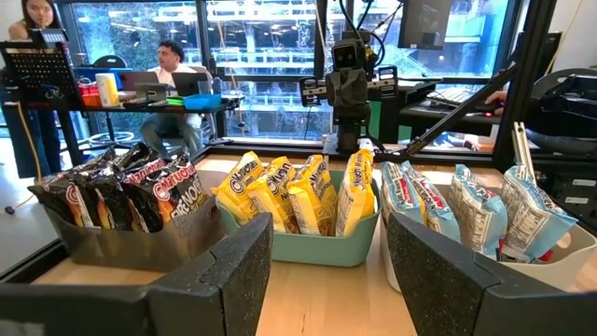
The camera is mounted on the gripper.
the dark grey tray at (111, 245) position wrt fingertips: 9.3 in left, 5.8 in down, 8.1 in forward
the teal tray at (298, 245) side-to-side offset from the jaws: 0.5 in left
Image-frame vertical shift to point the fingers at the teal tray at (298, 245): Down
